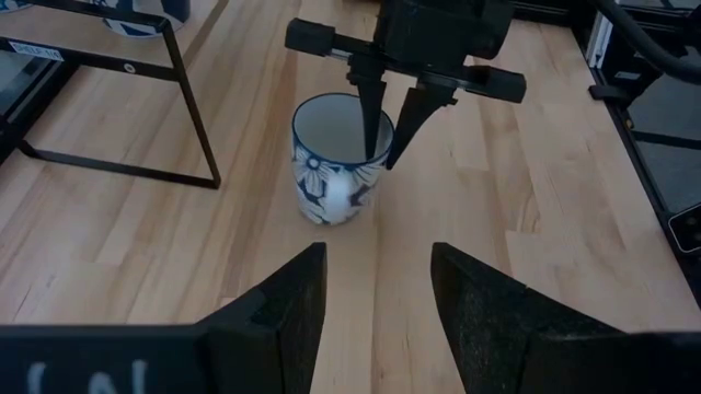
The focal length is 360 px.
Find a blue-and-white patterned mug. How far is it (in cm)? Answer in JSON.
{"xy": [336, 175], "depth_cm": 27.8}
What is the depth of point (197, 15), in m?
0.284
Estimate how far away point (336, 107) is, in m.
0.294
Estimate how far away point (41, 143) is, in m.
0.375
